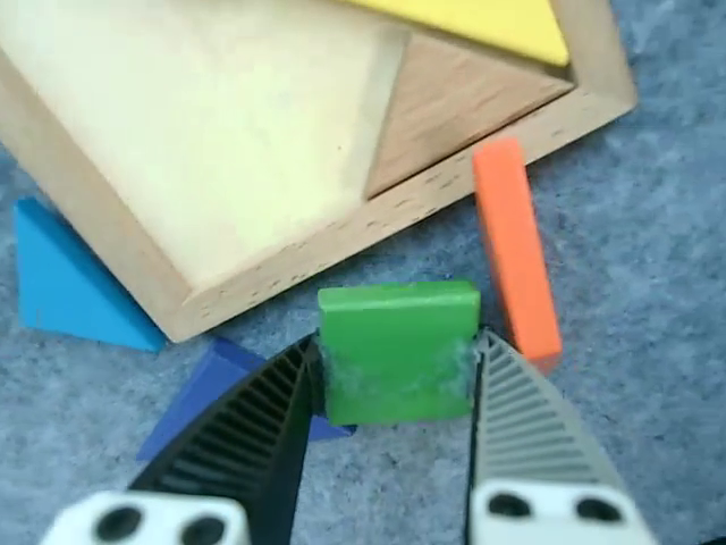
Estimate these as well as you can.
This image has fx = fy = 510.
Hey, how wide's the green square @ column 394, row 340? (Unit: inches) 1.3 inches
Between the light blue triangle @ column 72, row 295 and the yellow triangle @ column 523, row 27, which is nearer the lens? the yellow triangle
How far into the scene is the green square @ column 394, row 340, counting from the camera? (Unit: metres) 0.117 metres
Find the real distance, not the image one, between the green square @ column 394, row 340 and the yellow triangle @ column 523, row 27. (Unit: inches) 2.7 inches
